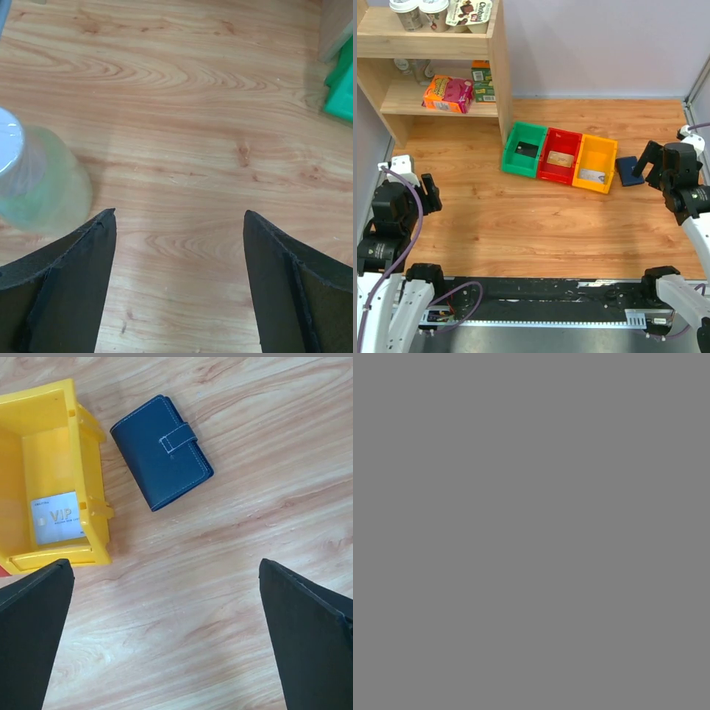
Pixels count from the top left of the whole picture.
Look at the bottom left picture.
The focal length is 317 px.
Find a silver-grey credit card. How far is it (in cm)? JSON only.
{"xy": [55, 517], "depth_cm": 36.8}
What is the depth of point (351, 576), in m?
0.310
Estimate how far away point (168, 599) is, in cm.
34.5
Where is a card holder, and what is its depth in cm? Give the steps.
Position in the image: (161, 453)
Edges: (138, 408), (184, 493)
Size in pixels = √((184 − 138)² + (493 − 408)²) = 97 px
Physical size ≈ 10.5 cm
Distance = focal length × physical size / size in pixels = 317 × 10.5 / 97 = 34.3 cm
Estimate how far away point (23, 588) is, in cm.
10.6
